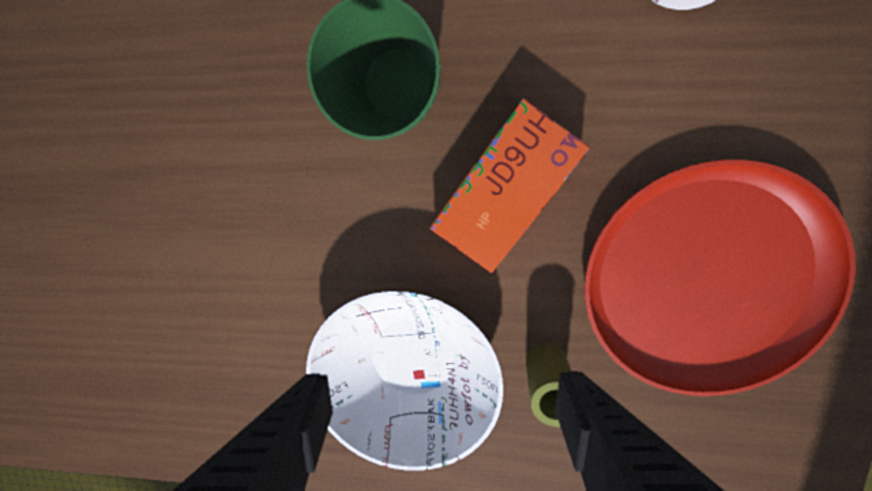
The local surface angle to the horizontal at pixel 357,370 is 42°.
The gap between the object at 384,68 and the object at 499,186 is 1.6 in.
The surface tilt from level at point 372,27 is 78°.
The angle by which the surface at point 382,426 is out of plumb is 42°.
